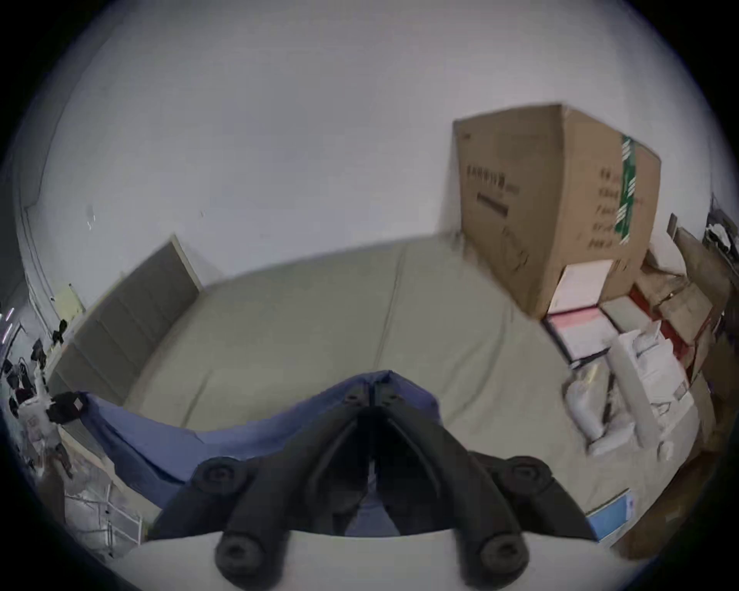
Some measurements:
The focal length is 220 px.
| the spot at (413, 147) depth (centimetres) | 74.1 |
| depth of the spot at (464, 403) (centimetres) | 35.4 |
| the spot at (459, 384) to the spot at (451, 141) dist (centimetres) | 89.1 |
| distance the spot at (498, 134) to the spot at (464, 403) (centimetres) | 66.5 |
| depth at the spot at (303, 222) (centimetres) | 92.6 |
